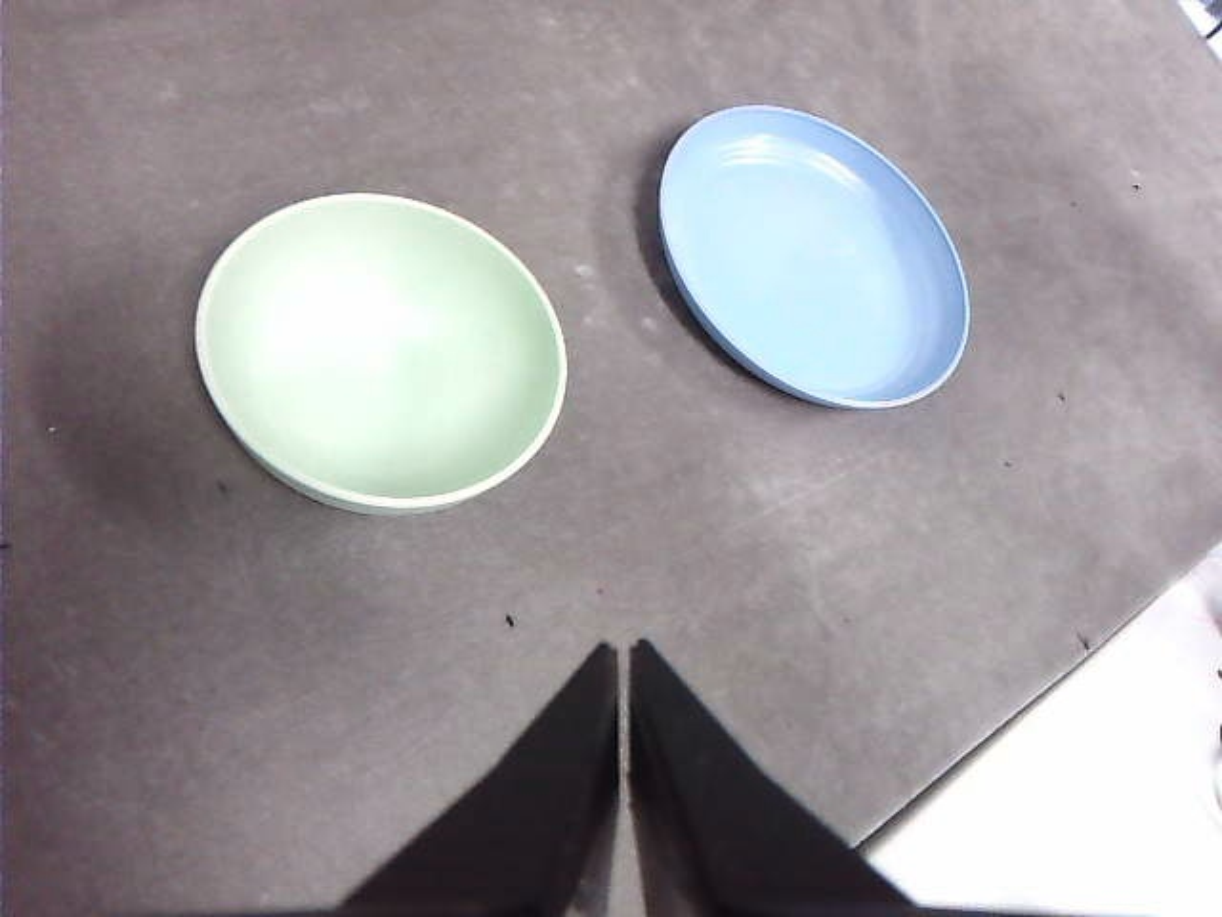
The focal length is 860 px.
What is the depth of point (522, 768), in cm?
8.7
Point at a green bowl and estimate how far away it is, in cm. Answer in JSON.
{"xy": [379, 344], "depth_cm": 38.1}
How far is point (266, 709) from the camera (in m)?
0.314
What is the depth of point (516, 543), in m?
0.377
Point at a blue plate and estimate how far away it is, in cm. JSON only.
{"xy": [812, 258], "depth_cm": 51.7}
